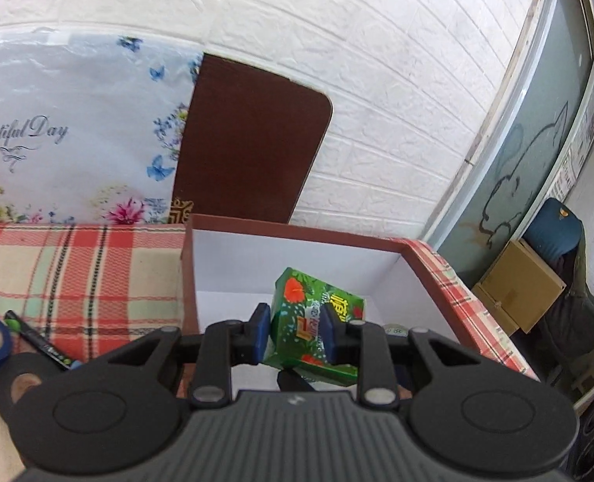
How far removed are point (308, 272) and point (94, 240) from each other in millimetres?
271

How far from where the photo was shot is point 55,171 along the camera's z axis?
0.26 m

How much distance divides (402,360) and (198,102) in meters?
0.34

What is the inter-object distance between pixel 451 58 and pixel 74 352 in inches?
29.53

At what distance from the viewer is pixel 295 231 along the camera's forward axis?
0.30 metres

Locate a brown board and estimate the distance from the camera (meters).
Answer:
[250, 148], 0.382 meters

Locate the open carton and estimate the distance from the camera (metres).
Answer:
[301,257], 0.325 metres

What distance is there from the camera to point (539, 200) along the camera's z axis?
3.731ft

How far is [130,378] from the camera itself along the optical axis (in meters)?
0.06

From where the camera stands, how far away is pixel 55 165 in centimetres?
25.2

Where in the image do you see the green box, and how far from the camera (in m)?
[313, 323], 0.141 m

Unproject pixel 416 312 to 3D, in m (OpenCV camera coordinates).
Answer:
(0.151, 0.090, 0.335)

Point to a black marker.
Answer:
(41, 338)

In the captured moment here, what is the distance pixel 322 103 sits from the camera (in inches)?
15.33

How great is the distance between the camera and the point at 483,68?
1.645 ft

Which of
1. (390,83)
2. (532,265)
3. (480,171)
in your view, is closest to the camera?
(390,83)

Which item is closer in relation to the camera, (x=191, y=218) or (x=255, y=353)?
(x=255, y=353)

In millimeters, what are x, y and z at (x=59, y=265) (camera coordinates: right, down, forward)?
(-264, 27, 240)

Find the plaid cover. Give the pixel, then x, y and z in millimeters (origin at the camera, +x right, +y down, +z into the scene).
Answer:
(83, 265), at (-239, 27, 258)

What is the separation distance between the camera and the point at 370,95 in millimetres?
435

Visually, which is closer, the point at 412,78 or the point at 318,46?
the point at 318,46

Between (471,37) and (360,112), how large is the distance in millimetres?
356

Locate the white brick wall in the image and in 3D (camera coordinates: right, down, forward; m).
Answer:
[399, 90], at (0.186, -0.275, 0.453)
